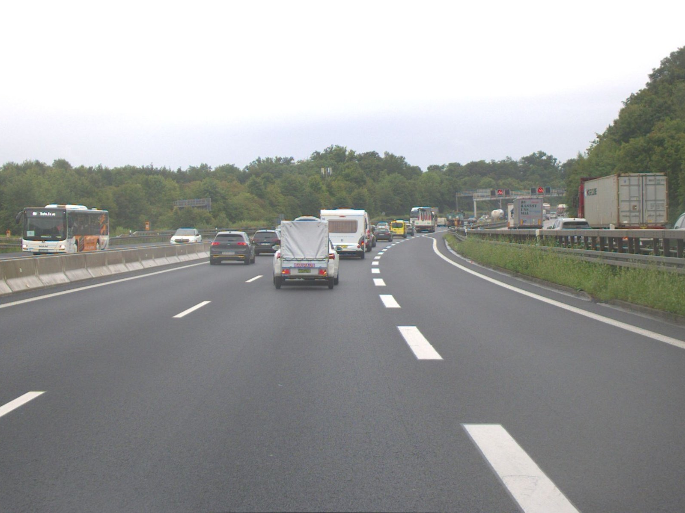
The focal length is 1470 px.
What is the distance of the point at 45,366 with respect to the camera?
16619 millimetres

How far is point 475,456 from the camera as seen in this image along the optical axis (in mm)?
10049

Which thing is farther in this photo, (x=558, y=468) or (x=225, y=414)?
(x=225, y=414)

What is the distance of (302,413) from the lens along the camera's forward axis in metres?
12.4

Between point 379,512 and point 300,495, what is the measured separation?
685mm

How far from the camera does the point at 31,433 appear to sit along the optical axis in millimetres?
11024

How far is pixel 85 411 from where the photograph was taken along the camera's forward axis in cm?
1242

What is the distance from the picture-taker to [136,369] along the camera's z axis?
52.9ft

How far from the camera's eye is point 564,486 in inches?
348

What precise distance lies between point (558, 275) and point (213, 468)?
3438 centimetres

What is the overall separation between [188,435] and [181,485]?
7.71ft

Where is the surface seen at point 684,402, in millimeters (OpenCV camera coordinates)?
(3066, 1303, 13198)

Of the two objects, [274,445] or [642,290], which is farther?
[642,290]

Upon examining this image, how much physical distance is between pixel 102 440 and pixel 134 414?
1449 millimetres

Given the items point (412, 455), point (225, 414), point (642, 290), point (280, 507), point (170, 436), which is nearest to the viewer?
point (280, 507)

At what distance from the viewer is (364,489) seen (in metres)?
8.79

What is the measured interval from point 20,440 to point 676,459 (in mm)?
4665

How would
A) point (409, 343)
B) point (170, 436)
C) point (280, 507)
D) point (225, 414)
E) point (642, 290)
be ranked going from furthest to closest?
point (642, 290) > point (409, 343) > point (225, 414) > point (170, 436) > point (280, 507)

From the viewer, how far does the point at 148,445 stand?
33.9ft

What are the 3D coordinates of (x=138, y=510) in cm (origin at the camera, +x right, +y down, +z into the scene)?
(-112, 139, 806)

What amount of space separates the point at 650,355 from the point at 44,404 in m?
8.42

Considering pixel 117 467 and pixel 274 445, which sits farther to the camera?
pixel 274 445

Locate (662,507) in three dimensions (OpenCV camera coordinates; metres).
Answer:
(1.78, 1.40, 8.22)
